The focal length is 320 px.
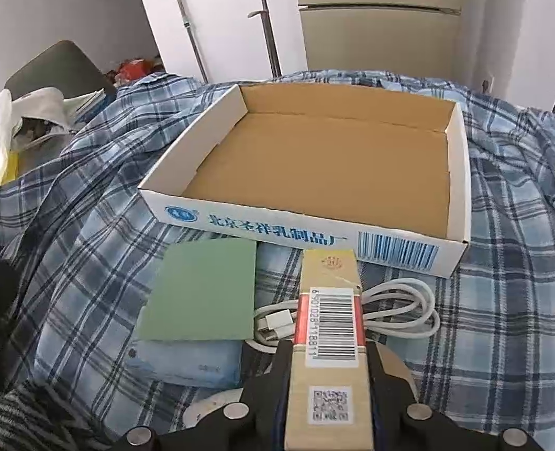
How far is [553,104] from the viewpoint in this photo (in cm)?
88.9

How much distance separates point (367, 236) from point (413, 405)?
0.12 meters

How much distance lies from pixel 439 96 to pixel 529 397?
304mm

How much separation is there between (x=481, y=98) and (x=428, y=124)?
0.08 meters

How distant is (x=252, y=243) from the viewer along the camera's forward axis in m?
0.23

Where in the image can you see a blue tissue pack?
(189,363)

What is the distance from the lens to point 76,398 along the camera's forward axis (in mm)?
183

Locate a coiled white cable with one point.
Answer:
(398, 311)

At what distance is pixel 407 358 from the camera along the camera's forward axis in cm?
16.5

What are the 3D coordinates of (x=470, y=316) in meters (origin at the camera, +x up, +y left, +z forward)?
(-0.056, -0.122, 0.172)

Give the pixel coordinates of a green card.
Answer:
(202,295)

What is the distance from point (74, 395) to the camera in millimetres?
184

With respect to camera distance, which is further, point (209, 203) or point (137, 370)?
point (209, 203)

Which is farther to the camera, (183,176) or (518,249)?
(183,176)

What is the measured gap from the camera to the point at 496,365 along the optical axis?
147 mm

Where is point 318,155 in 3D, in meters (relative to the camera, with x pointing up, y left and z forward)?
(0.066, -0.037, 0.296)

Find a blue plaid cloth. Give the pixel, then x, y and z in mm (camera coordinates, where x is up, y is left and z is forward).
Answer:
[534,243], at (-7, -198, 192)

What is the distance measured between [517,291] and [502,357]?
0.05 metres

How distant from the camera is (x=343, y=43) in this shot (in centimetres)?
96.3

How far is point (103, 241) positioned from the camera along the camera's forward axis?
0.867ft

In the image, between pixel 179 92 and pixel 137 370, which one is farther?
pixel 179 92
